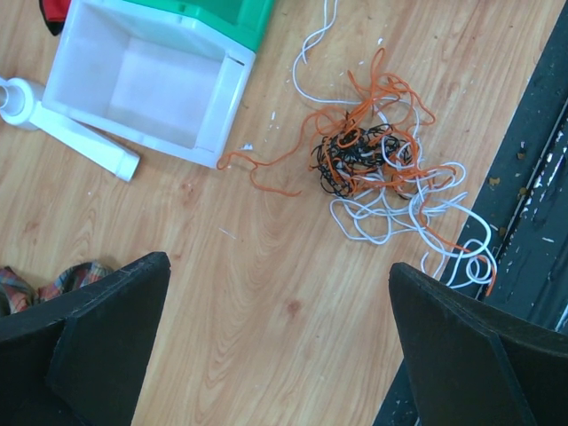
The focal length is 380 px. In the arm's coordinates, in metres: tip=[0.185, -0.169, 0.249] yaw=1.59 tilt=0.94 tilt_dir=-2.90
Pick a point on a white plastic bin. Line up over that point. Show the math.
White plastic bin: pixel (148, 80)
Where the gripper would land: (349, 244)
Offset right in the image: about -0.226 m
Offset up in the image: about 0.180 m
Image right, in the arm's axes = (cos(yaw), sin(yaw)) = (cos(1.59), sin(1.59)) = (-0.019, 1.000)
Image up, in the arm's axes = (-sin(yaw), cos(yaw)) = (-1.000, -0.019)
Move = offset right * image right + offset up * image up = -0.226 * (-0.019, 1.000) + 0.180 * (-1.000, -0.019) = (-0.176, -0.229) m
New position = tip + move = (0.185, -0.169) + (-0.176, -0.229) = (0.009, -0.398) m
Distance to move = sqrt((-0.176)^2 + (-0.229)^2) = 0.289 m
Lined up to begin with (within 0.02 m)? 0.289 >= 0.02, so no
